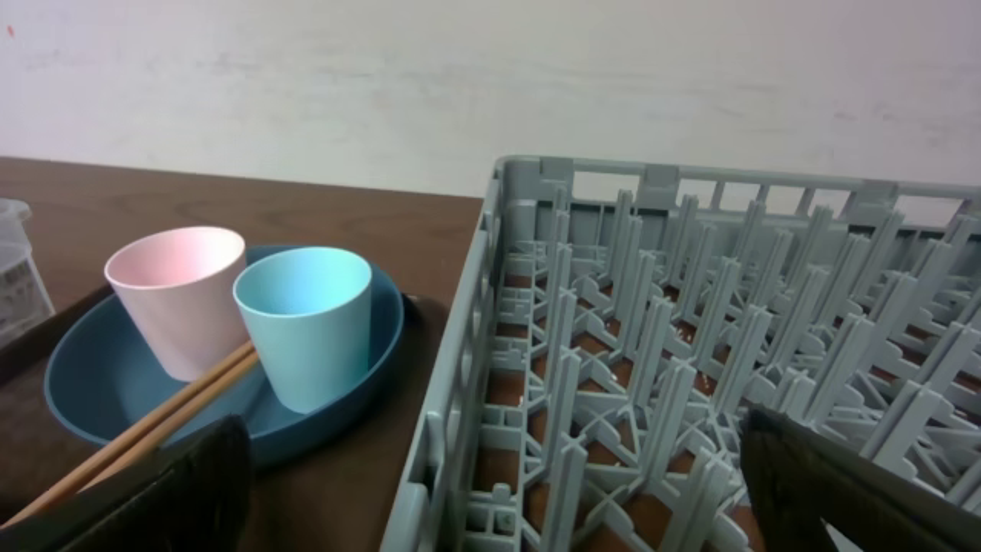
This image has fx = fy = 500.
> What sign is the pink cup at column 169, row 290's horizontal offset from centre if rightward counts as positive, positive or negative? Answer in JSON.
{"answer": "negative"}
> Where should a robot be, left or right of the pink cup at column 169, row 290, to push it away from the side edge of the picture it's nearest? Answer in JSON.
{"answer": "left"}
